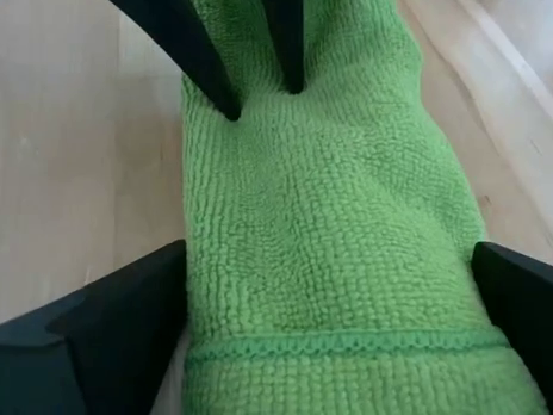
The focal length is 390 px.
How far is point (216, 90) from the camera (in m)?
0.119
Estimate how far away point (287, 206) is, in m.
0.101
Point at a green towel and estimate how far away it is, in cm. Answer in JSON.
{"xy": [341, 327], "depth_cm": 8.2}
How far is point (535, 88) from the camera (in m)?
0.172
